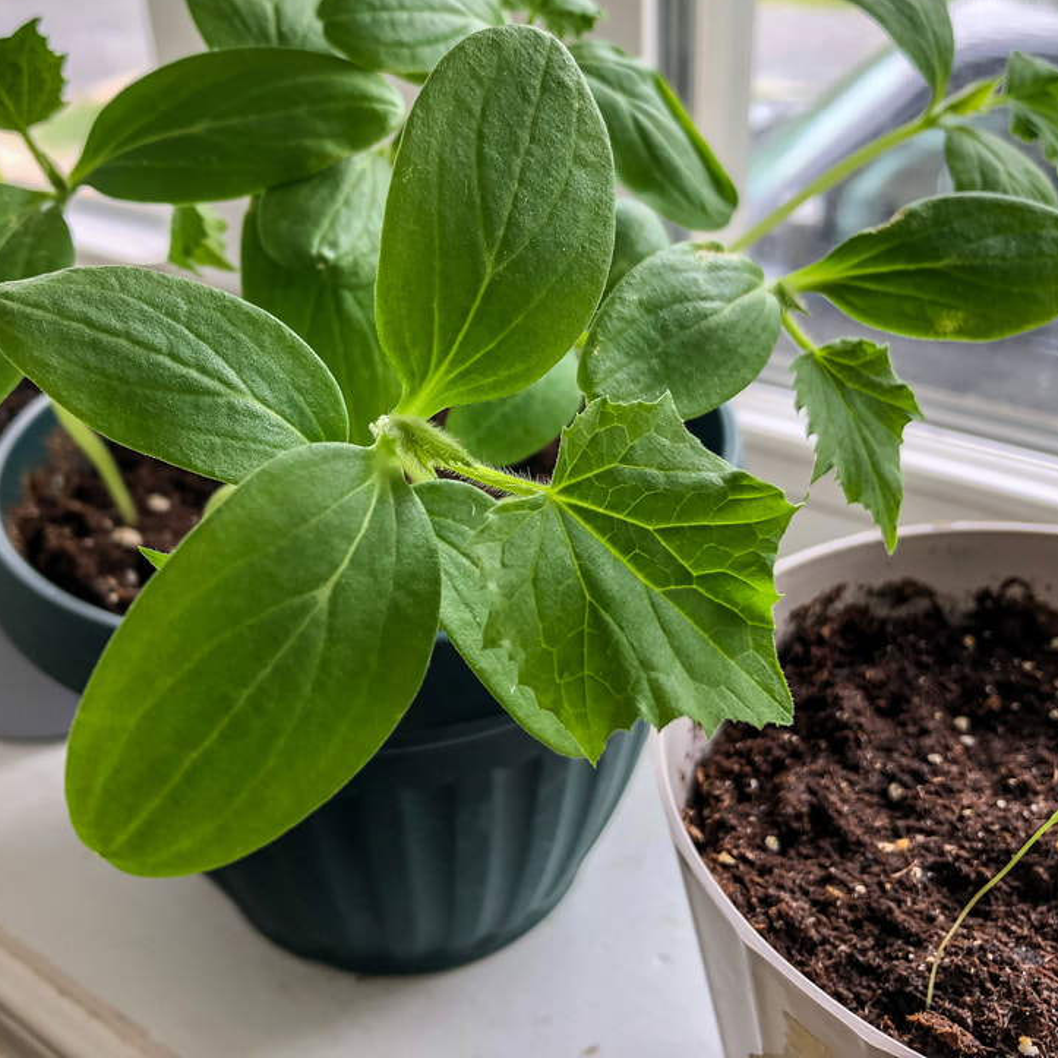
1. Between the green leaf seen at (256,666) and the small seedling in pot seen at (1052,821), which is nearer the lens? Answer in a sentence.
The green leaf is nearer the lens.
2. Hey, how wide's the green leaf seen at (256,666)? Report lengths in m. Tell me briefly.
Approximately 0.037 m.
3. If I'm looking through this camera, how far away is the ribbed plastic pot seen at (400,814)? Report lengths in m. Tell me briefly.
About 0.319 m from the camera.
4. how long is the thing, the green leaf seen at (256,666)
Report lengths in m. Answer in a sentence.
It measures roughly 0.064 m.
